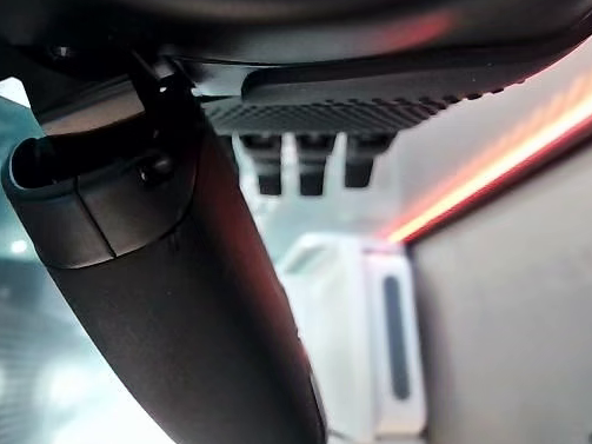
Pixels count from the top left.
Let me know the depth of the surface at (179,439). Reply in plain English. The estimated depth of the surface at (179,439) from the camera is 8 centimetres.
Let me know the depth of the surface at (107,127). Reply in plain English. The estimated depth of the surface at (107,127) from the camera is 6 centimetres.
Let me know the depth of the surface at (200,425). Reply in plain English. The estimated depth of the surface at (200,425) from the camera is 8 centimetres.
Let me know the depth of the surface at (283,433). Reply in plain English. The estimated depth of the surface at (283,433) from the camera is 9 centimetres.
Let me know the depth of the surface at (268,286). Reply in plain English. The estimated depth of the surface at (268,286) from the camera is 8 centimetres.
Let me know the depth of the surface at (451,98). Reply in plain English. The estimated depth of the surface at (451,98) from the camera is 7 centimetres.
